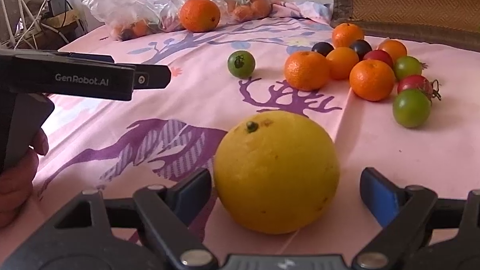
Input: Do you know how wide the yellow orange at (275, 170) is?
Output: approximately 2.3 inches
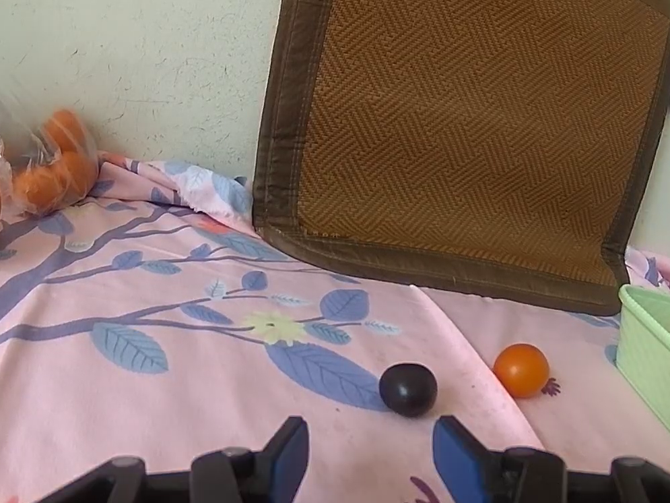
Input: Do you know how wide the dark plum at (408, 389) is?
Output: approximately 1.0 inches
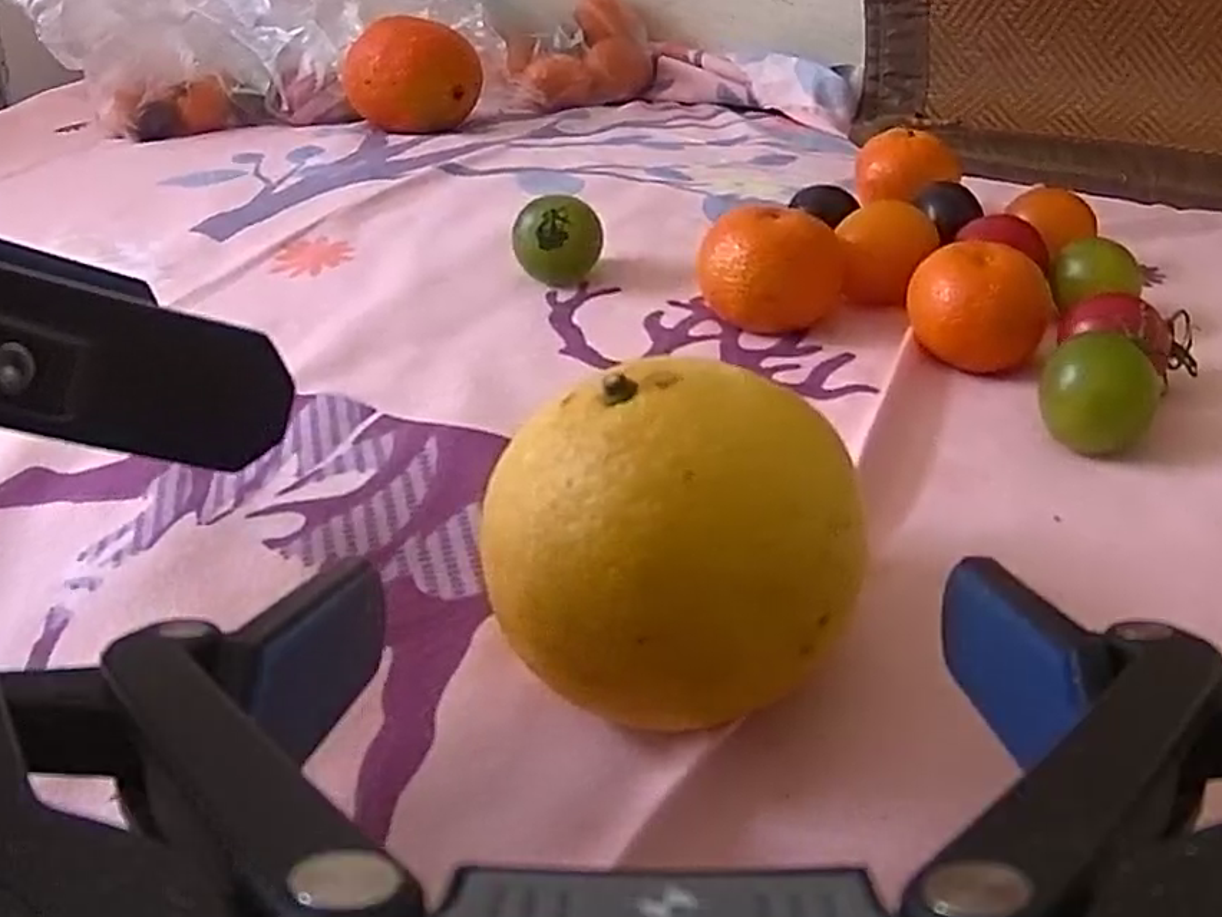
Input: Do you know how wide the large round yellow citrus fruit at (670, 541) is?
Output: approximately 2.3 inches
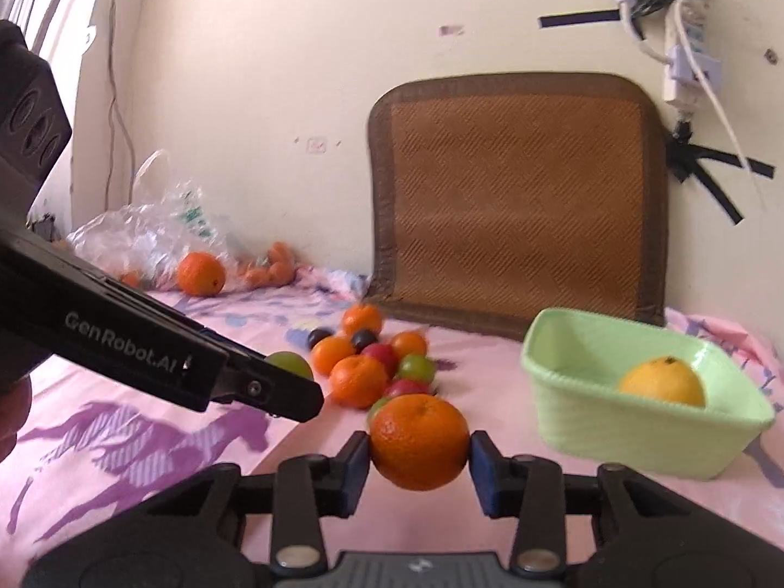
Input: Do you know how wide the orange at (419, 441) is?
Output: approximately 1.2 inches
